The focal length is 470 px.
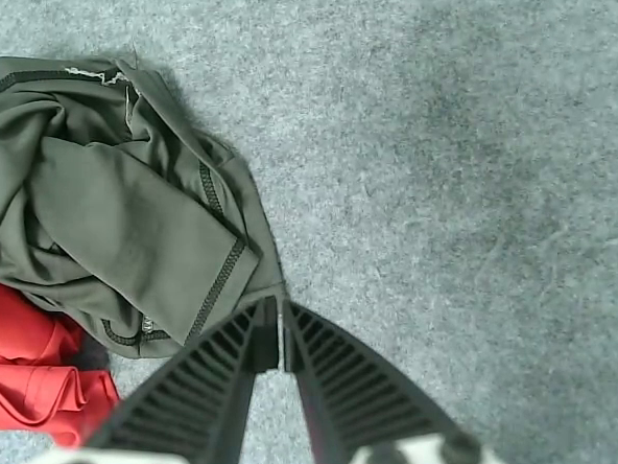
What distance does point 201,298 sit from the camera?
275mm

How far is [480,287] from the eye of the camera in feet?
0.879

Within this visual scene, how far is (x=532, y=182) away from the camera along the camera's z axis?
0.869 ft

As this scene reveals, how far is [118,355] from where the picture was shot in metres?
0.301

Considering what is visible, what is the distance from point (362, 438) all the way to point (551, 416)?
23.1cm

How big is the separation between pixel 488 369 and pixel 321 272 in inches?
4.27

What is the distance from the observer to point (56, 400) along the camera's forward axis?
0.262 m

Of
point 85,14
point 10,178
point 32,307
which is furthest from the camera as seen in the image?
point 85,14

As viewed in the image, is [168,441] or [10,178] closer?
[168,441]

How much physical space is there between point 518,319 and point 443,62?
0.152m

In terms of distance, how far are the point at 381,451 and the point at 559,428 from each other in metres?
0.238

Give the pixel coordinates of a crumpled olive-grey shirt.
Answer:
(120, 209)

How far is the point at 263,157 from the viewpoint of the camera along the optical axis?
288 mm

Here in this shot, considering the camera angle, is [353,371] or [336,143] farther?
[336,143]

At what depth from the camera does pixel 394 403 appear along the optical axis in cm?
8.7

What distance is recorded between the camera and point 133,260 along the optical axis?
0.260m

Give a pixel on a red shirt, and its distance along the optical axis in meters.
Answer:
[25,387], 0.257 meters

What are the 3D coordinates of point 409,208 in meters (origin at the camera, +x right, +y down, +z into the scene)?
(0.059, -0.014, 0.274)

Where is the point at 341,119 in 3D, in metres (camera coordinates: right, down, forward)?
(0.020, -0.067, 0.281)
